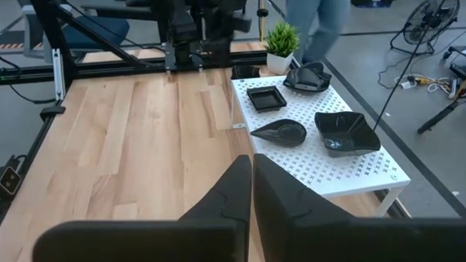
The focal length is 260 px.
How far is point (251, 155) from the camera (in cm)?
61.6
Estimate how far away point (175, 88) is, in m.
0.81
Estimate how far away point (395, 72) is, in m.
2.62
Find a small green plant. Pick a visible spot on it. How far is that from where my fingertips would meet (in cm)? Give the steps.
Where the fingertips would meet: pixel (253, 164), depth ≈ 10.9 cm
Small green plant: pixel (282, 37), depth ≈ 81.1 cm
Forward = object depth - fingertip depth = 81.1 - 10.9 = 70.2 cm
Right of the fingertips ≈ 16.0 cm
Down from the fingertips ≈ -27.0 cm
Distance = sqrt(forward^2 + right^2 + down^2) = sqrt(70.2^2 + 16.0^2 + (-27.0)^2) = 76.9 cm
